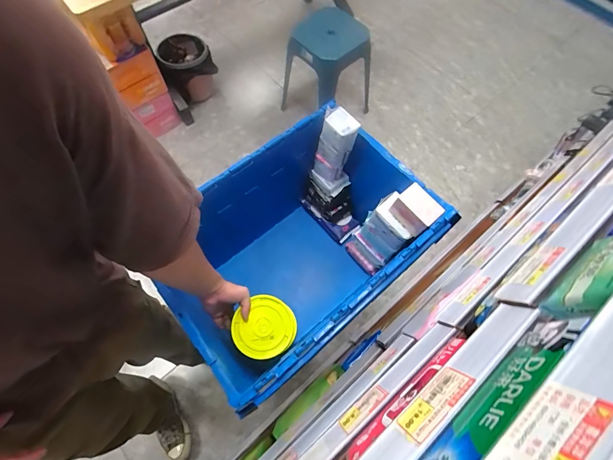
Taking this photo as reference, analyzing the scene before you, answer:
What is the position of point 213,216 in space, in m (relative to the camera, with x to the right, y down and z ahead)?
(-0.234, -0.033, 0.815)

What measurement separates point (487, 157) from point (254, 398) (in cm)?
191.6

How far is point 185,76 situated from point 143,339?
5.307 feet

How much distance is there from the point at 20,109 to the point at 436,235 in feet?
2.183

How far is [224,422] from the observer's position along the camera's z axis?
1.320 metres

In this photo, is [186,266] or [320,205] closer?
[186,266]

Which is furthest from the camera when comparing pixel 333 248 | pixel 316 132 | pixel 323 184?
pixel 333 248

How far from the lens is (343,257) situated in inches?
40.51

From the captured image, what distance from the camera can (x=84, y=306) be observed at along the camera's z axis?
0.391 metres

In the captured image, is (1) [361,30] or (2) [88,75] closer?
(2) [88,75]

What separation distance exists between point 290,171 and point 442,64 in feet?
5.858

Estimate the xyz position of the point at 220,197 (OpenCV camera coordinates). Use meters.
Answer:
(-0.209, -0.079, 0.785)

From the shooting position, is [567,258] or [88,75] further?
[567,258]

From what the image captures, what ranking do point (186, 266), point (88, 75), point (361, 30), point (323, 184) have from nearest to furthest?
point (88, 75)
point (186, 266)
point (323, 184)
point (361, 30)

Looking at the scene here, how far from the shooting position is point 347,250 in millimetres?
1026

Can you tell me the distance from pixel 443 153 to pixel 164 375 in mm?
1813

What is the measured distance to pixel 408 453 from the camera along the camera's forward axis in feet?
0.818

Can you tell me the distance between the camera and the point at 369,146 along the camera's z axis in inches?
31.58

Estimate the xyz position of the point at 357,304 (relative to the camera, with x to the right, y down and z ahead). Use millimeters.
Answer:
(99, 145, 630)

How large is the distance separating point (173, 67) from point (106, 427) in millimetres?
1743

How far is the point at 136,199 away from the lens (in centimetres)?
35.6

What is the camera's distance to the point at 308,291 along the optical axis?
39.87 inches

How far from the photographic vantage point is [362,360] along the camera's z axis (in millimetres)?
945
